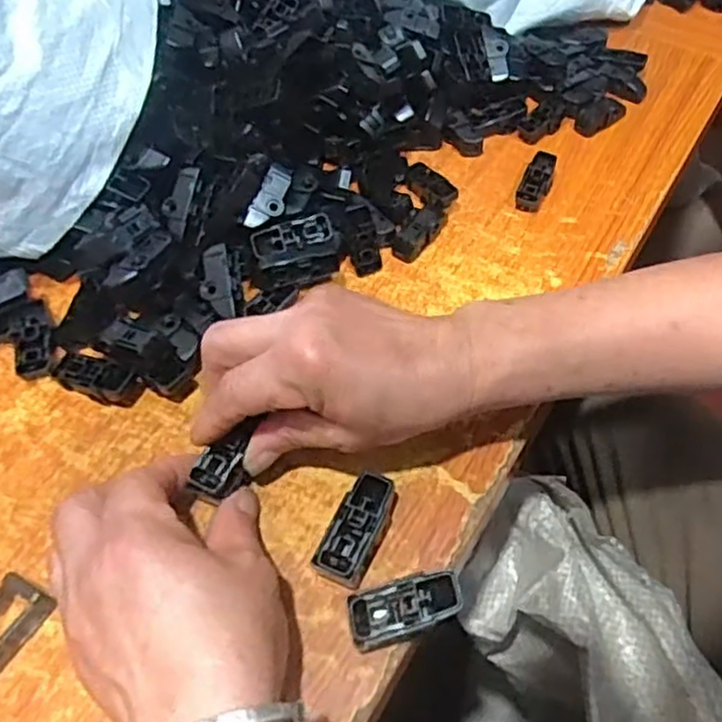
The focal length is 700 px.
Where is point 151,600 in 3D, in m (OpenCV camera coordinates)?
(-0.074, 0.086, 0.296)

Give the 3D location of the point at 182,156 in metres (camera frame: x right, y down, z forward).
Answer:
(-0.106, -0.129, 0.446)

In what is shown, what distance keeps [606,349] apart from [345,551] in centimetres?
15.6

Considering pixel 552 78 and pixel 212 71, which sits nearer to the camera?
pixel 212 71

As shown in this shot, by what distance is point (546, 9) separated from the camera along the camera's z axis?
0.537m

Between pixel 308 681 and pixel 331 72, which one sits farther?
pixel 331 72

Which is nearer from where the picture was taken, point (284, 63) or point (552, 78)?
point (284, 63)

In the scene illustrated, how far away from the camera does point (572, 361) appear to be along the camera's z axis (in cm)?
32.3

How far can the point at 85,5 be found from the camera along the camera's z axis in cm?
39.3

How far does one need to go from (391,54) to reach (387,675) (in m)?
0.374

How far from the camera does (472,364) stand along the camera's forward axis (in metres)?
0.328

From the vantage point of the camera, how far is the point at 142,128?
43.1 centimetres

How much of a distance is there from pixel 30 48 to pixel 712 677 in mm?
496

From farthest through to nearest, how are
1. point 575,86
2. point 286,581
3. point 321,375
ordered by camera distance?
point 575,86 > point 286,581 > point 321,375

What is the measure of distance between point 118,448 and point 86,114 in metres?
0.182

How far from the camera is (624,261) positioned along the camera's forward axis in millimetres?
438

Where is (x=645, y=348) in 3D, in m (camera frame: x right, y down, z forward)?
(0.138, -0.006, 0.320)

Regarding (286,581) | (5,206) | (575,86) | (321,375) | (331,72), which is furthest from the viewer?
(575,86)

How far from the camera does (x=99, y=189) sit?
16.87 inches

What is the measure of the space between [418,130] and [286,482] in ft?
0.873

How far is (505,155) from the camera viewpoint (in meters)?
0.501

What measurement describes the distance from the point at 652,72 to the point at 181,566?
0.517 m

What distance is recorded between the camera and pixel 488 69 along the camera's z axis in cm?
50.1
